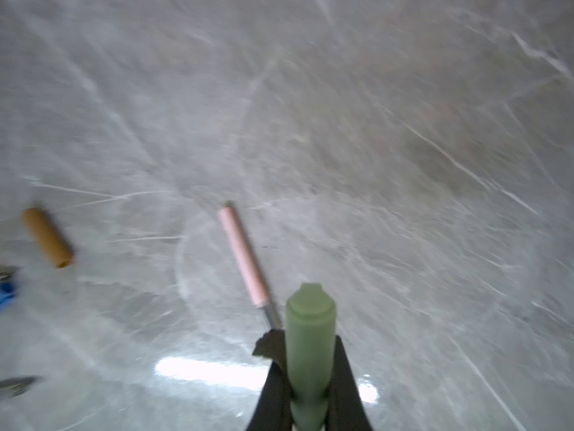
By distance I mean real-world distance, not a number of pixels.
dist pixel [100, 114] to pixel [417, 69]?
28.2 centimetres
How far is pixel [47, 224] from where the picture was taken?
23.5 centimetres
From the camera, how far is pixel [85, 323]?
23.4 centimetres
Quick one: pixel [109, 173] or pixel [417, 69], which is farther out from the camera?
pixel [109, 173]
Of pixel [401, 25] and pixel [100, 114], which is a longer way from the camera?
pixel [100, 114]
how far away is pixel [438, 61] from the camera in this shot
19.1 centimetres
